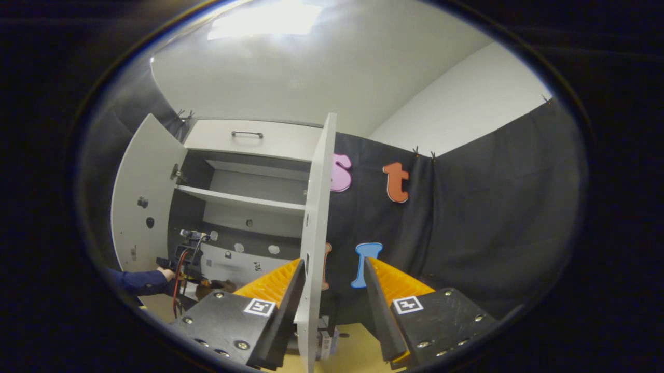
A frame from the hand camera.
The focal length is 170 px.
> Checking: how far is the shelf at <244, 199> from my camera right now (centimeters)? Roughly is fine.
44 cm
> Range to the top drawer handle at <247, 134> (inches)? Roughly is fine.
19 in
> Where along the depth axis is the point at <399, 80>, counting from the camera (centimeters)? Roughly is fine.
160 cm
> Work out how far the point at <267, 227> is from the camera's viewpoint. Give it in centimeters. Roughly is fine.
68 cm
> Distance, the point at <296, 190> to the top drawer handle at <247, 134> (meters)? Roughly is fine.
0.37 m
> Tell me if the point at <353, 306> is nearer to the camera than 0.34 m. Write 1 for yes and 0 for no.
0
